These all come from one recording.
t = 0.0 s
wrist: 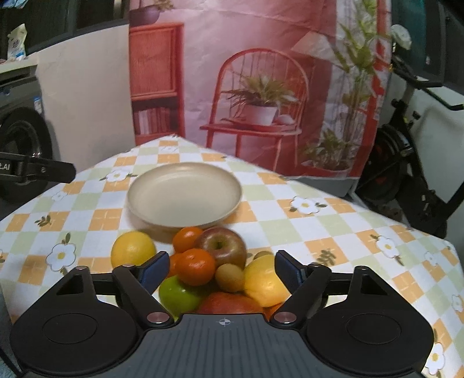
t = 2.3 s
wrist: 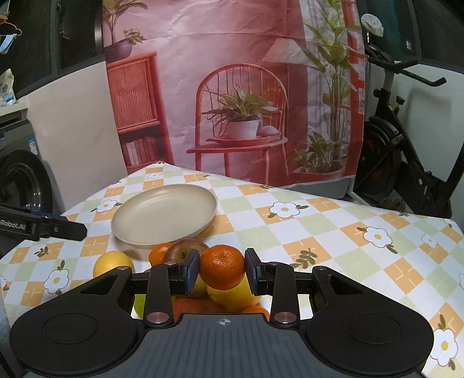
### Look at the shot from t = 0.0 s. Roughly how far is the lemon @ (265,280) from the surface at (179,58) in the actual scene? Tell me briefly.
About 797 millimeters.

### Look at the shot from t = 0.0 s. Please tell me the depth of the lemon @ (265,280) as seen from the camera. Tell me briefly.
I'd estimate 199 millimeters.

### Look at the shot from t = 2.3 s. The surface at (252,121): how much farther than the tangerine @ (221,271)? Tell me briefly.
Approximately 757 millimeters.

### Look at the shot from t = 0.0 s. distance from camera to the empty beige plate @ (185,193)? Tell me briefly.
Around 387 millimeters.

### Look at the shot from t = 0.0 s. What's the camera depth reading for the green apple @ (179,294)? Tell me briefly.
Roughly 190 millimeters.

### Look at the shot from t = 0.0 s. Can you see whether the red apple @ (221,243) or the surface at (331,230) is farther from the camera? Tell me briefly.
My answer is the surface at (331,230).

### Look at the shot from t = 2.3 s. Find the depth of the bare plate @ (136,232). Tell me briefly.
About 362 millimeters.

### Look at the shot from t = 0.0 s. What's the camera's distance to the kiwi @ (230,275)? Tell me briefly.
It's 192 millimeters away.

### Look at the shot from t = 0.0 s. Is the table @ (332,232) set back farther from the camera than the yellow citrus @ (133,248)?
Yes

